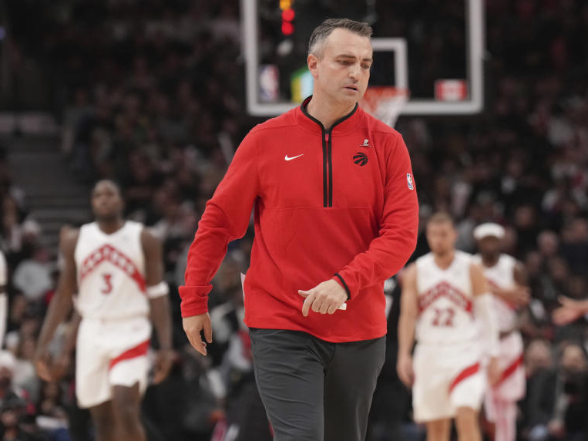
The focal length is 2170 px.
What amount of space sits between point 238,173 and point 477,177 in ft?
73.9

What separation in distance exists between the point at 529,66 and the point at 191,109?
7.41 meters

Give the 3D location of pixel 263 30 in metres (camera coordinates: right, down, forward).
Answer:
(-0.32, -2.00, 22.86)

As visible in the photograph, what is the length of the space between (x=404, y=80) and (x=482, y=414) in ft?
13.2

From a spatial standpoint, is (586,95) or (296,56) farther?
(586,95)

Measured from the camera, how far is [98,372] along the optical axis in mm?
15666

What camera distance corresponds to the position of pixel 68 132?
34.6m

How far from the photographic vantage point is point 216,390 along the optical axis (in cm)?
2198

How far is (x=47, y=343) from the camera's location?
15889mm

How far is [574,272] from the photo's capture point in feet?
93.8

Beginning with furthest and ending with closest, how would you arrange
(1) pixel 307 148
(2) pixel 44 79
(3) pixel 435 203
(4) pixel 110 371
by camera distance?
(2) pixel 44 79
(3) pixel 435 203
(4) pixel 110 371
(1) pixel 307 148

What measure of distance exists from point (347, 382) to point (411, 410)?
542 inches

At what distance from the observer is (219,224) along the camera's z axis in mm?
9161

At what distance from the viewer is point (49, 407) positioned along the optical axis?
804 inches

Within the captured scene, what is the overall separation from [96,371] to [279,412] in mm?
7058

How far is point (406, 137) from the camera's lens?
32.2 meters

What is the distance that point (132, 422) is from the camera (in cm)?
1522

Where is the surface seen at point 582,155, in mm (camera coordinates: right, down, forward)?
(4523, -1019, 33953)

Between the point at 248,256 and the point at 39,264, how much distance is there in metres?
2.58

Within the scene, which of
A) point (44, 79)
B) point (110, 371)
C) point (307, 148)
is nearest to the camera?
point (307, 148)

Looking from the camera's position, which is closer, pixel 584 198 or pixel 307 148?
pixel 307 148

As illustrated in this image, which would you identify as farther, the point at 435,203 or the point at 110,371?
the point at 435,203

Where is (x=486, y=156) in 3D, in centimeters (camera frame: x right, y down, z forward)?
(294, -97, 3309)
